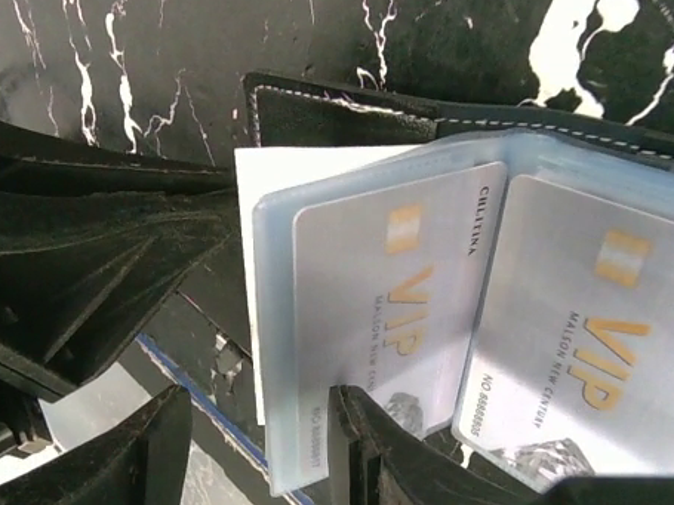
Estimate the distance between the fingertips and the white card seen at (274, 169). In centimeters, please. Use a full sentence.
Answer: The distance from the fingertips to the white card seen at (274, 169) is 5.6 cm.
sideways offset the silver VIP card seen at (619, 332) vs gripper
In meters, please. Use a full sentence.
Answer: The off-center distance of the silver VIP card seen at (619, 332) from the gripper centerline is 0.079 m to the right.
